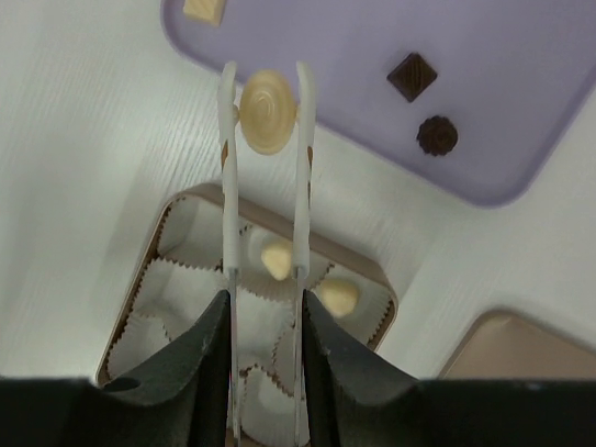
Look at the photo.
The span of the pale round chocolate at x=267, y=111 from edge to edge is 2.4cm.
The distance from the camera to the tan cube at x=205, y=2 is 30.6cm.
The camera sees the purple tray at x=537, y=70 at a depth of 31.2cm.
